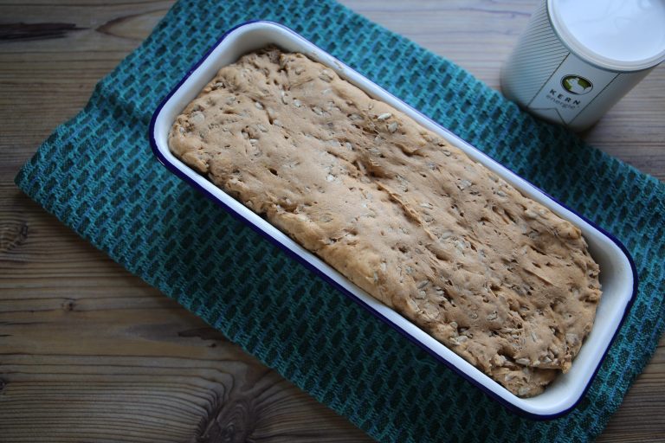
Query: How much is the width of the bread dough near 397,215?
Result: 9.4 centimeters.
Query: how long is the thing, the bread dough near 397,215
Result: 25.4 centimeters.
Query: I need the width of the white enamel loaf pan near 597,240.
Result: 10.6 centimeters.
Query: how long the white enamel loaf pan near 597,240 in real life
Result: 28.1 centimeters.
